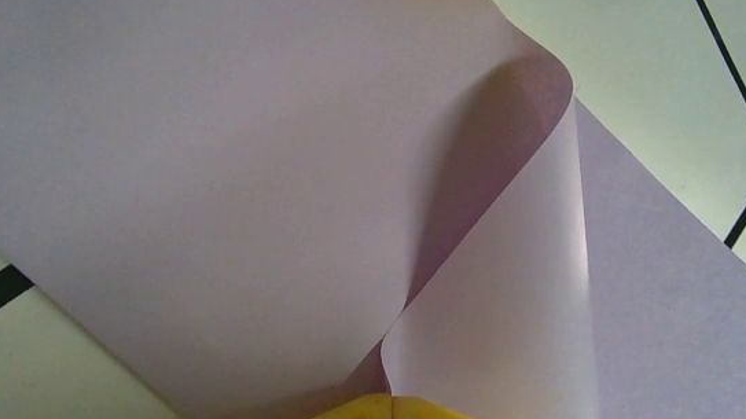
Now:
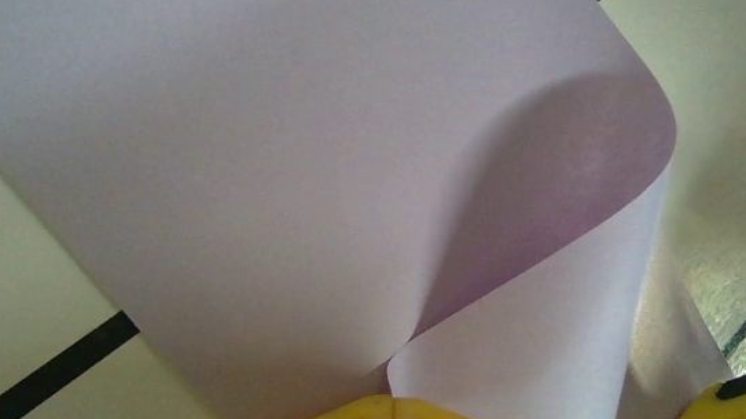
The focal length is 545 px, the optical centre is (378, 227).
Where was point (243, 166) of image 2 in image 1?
[218, 74]
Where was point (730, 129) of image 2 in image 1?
[669, 68]
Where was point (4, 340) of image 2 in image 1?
out of view
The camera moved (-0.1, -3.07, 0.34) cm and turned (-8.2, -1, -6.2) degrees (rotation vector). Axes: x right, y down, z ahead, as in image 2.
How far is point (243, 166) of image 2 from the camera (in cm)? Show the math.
Same point in image 1: (218, 74)
Lens distortion: small
Corrected for the turn = (218, 74) rotated by (8.2, 1, 6.2) degrees = (242, -30)
Disparity in y = -30 - 166 = -196 px
Pixels from centre = -30 - 227 = -257 px
Depth = (focal length * move down - pixels from centre * move ahead) / disparity = (545 * (-3.07) - (-257) * 0.34) / (-196) = (-1673.15 - (-87.38)) / (-196) = -1585.77 / (-196) = 8.1 cm
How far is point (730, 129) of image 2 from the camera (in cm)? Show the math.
Same point in image 1: (669, 68)
Lens distortion: small
Corrected for the turn = (669, 68) rotated by (8.2, 1, 6.2) degrees = (717, 13)
Disparity in y = 13 - 129 = -116 px
Pixels from centre = 13 - 227 = -214 px
Depth = (focal length * move down - pixels from centre * move ahead) / disparity = (545 * (-3.07) - (-214) * 0.34) / (-116) = (-1673.15 - (-72.76)) / (-116) = -1600.39 / (-116) = 13.8 cm
